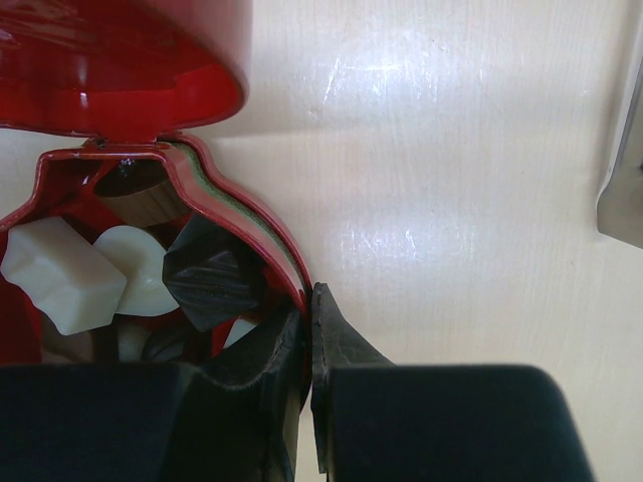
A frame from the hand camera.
Width of the chocolate @ (215, 280) greater than 2 in?
Answer: no
Checking: how far is the chocolate @ (215, 280) from the lid @ (122, 70)?
Answer: 2.4 in
